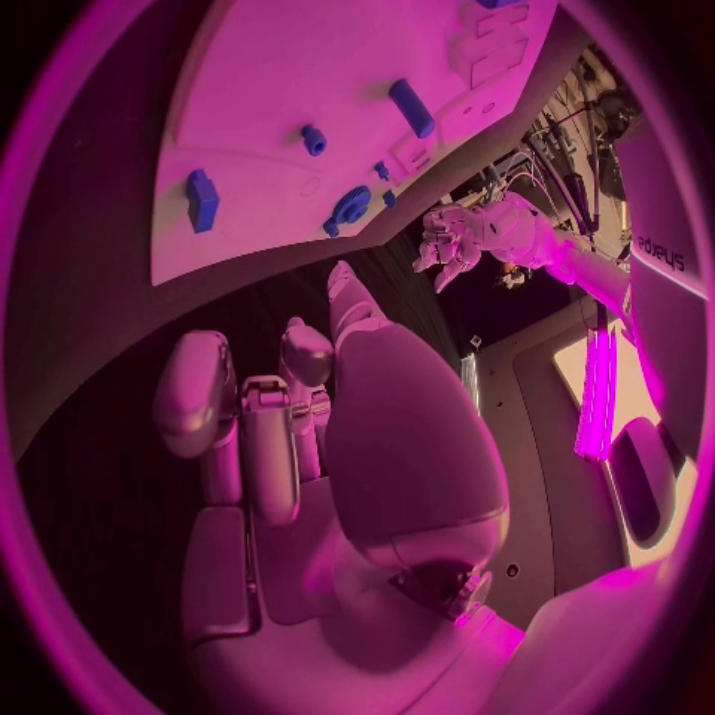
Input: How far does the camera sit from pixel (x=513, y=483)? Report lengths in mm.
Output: Somewhere near 1146 mm.
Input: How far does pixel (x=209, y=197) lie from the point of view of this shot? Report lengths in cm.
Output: Maybe 7.9 cm.
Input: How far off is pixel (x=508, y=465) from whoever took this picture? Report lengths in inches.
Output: Around 50.1 in.
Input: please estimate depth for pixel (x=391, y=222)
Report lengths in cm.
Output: 52.7 cm, roughly.
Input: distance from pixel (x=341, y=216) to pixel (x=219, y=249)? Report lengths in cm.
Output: Roughly 16.8 cm in a straight line.
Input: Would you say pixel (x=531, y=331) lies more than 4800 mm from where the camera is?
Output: nope
